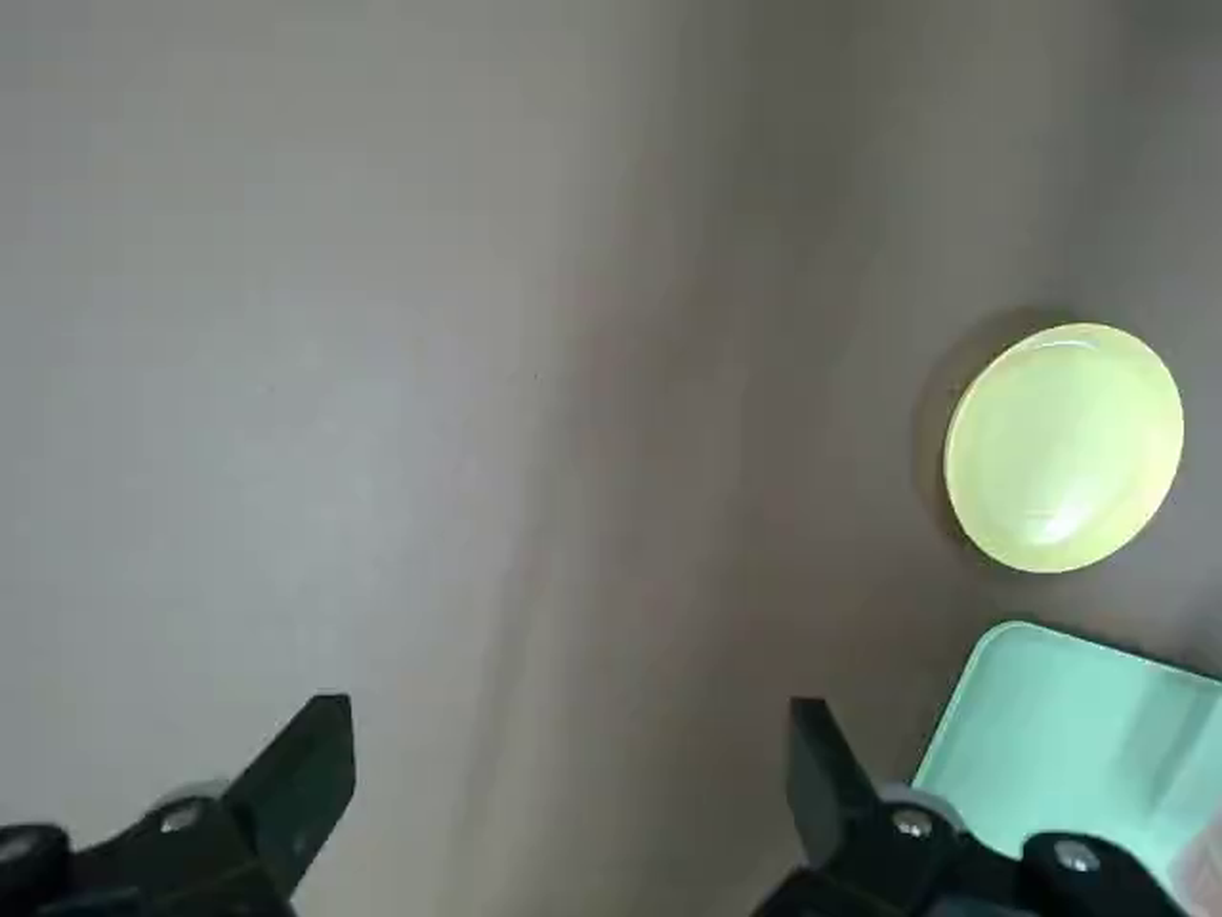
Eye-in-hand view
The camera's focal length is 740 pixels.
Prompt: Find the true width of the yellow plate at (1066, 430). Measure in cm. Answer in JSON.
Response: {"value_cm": 18.5}

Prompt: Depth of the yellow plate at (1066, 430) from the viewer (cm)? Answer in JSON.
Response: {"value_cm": 55.0}

